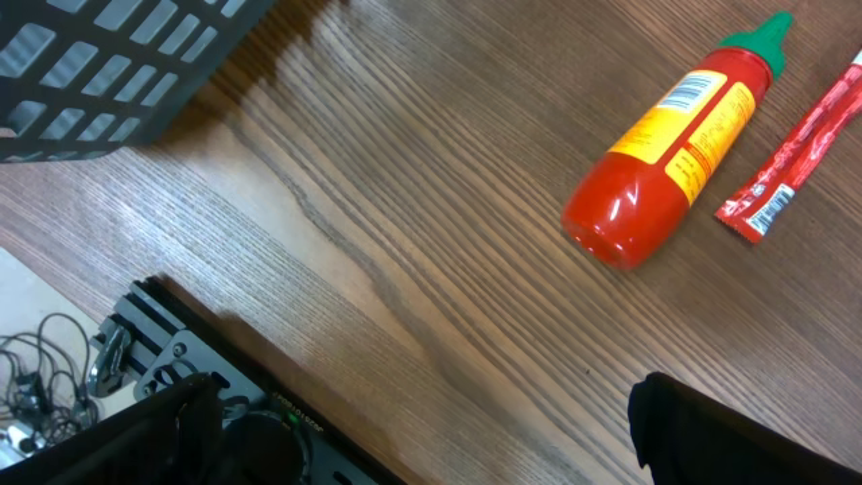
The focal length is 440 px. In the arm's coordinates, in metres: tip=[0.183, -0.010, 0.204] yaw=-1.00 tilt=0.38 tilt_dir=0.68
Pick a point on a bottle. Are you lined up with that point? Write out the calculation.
Bottle: at (636, 194)
Spot straight below the gripper: (444, 265)
Error right in the image ~ 0.111 m
Error up in the image ~ 0.050 m
Image right, in the arm's axes = (cos(yaw), sin(yaw)) = (cos(-1.00), sin(-1.00)) = (0.540, -0.841)
Image up, in the arm's axes = (-sin(yaw), cos(yaw)) = (0.841, 0.540)
Move = error right * image right + error up * image up = 0.111 * (0.540, -0.841) + 0.050 * (0.841, 0.540) = (0.102, -0.066) m
New position = tip + move = (0.183, -0.010) + (0.102, -0.066) = (0.285, -0.076) m
Length of the move = sqrt(0.102**2 + (-0.066)**2) = 0.121 m
Lined up (within 0.02 m)? 0.121 >= 0.02, so no
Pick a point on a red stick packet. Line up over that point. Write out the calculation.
Red stick packet: at (749, 210)
Spot straight below the gripper: (444, 265)
Error right in the image ~ 0.204 m
Error up in the image ~ 0.042 m
Image right, in the arm's axes = (cos(yaw), sin(yaw)) = (cos(-1.00), sin(-1.00)) = (0.540, -0.841)
Image up, in the arm's axes = (-sin(yaw), cos(yaw)) = (0.841, 0.540)
Move = error right * image right + error up * image up = 0.204 * (0.540, -0.841) + 0.042 * (0.841, 0.540) = (0.145, -0.149) m
New position = tip + move = (0.183, -0.010) + (0.145, -0.149) = (0.328, -0.159) m
Length of the move = sqrt(0.145**2 + (-0.149)**2) = 0.208 m
Already lined up (within 0.02 m)? 0.208 >= 0.02, so no
